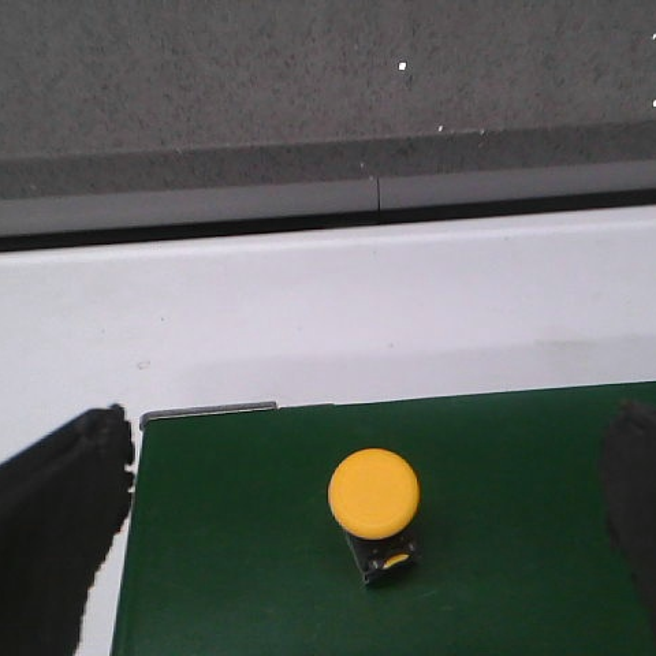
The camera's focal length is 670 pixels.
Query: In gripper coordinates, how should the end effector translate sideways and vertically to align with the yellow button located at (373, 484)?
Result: 0.4 centimetres right and 11.7 centimetres down
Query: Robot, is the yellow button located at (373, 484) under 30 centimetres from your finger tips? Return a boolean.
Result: True
